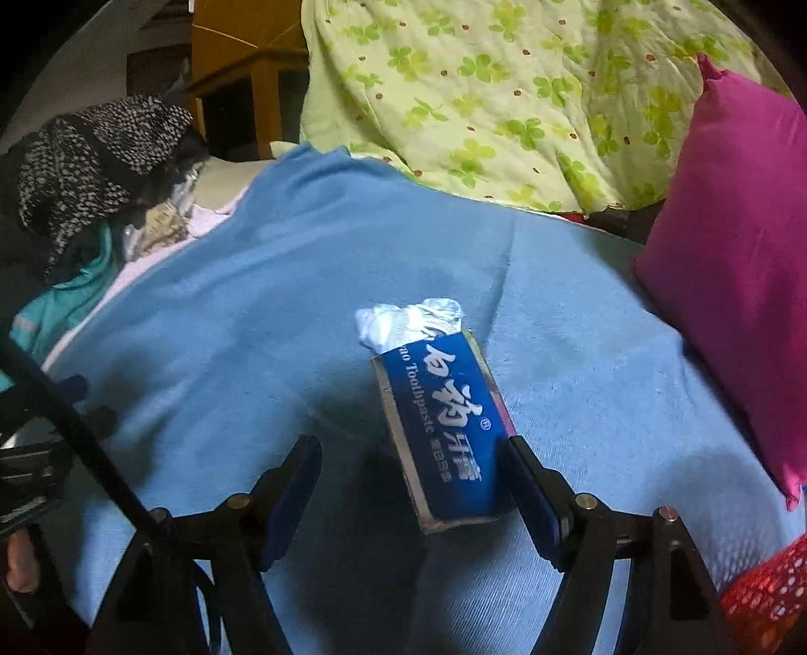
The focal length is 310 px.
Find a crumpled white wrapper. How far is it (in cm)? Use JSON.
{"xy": [409, 323], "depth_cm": 20.9}
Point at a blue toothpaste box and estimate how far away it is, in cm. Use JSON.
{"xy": [444, 429], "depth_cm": 11.4}
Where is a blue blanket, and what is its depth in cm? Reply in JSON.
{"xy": [303, 303], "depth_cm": 27.7}
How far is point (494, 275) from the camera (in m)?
0.296
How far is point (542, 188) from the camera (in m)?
0.574
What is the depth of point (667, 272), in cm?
25.1
